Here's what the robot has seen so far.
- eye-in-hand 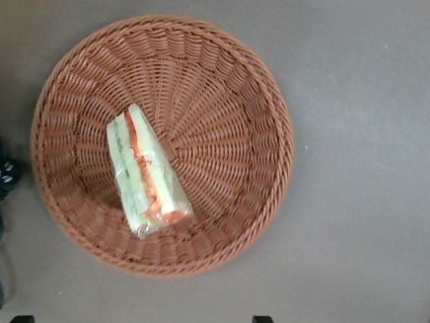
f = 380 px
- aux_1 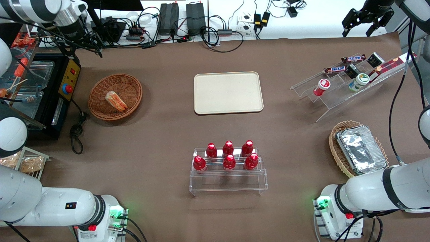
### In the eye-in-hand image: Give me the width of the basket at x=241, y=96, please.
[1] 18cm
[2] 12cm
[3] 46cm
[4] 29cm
4

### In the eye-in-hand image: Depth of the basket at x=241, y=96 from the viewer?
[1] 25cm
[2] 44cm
2

